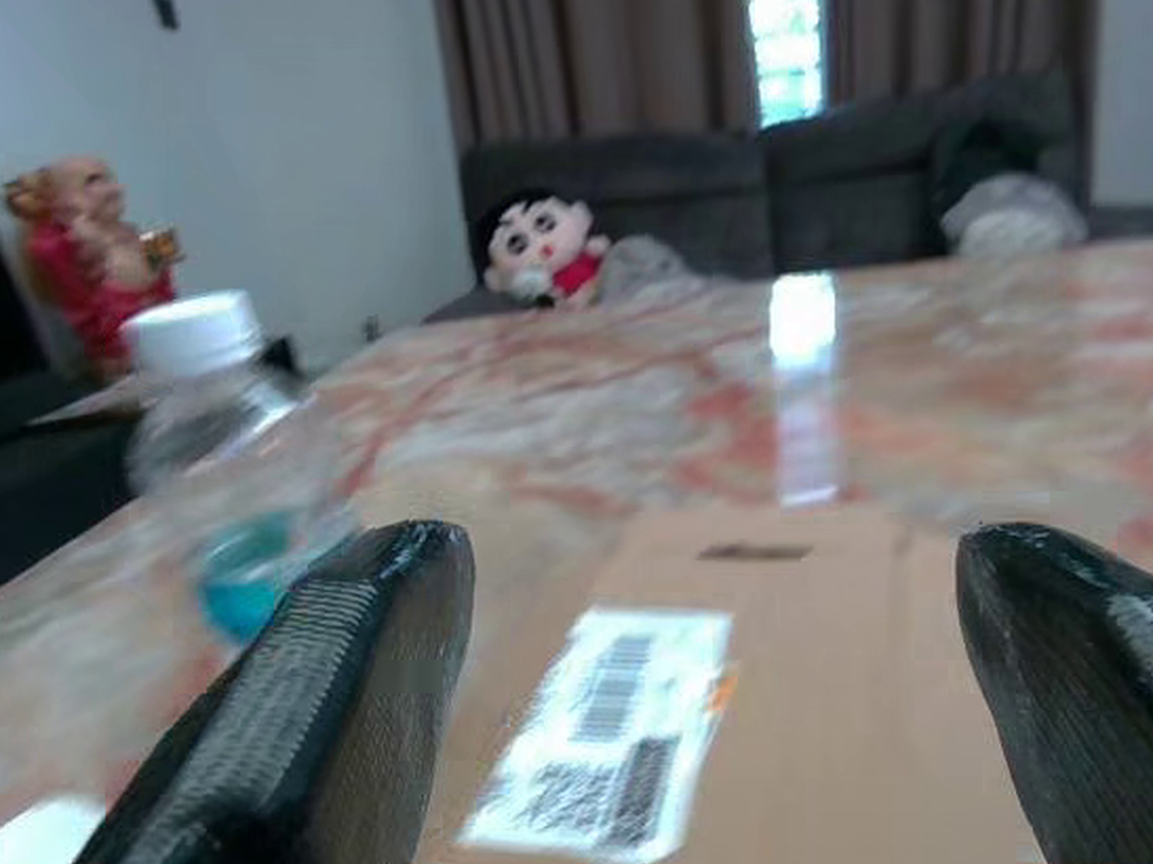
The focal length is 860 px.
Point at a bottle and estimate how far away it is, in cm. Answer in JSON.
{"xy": [235, 449], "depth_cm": 23.5}
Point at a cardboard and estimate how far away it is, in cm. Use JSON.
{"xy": [848, 860], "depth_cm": 18.7}
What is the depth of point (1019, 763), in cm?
8.7
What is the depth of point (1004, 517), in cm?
34.7
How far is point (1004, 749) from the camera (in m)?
0.091
